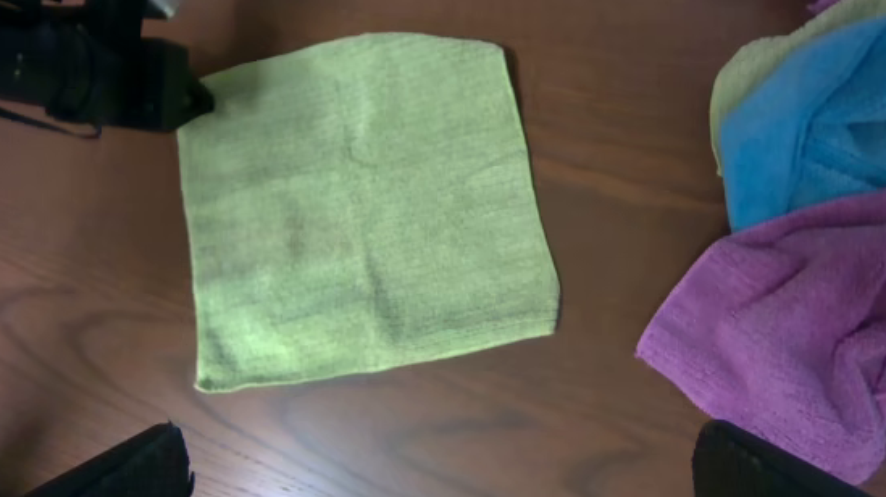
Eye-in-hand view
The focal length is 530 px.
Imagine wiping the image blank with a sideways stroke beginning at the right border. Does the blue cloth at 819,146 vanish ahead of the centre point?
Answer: Yes
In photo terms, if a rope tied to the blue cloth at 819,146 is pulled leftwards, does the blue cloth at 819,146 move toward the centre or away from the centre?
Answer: Toward the centre
